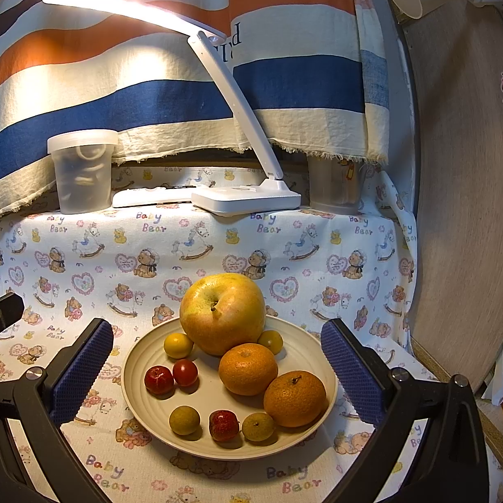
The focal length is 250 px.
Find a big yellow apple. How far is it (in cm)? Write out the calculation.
Position in the image: (223, 308)
Edge pixels: (182, 327), (263, 296)
Span in the image = √((263 − 182)² + (327 − 296)²) = 87 px
True span ≈ 8.2 cm
Depth = focal length × true span ÷ span in the image = 250 × 8.2 ÷ 87 = 23.6 cm
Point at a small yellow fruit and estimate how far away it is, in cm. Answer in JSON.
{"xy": [177, 345], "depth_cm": 23.8}
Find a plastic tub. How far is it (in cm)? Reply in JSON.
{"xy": [334, 180], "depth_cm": 29.4}
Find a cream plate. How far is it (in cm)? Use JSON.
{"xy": [302, 352], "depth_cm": 23.9}
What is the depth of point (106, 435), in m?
0.145
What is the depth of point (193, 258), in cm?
29.3
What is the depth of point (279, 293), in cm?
30.6
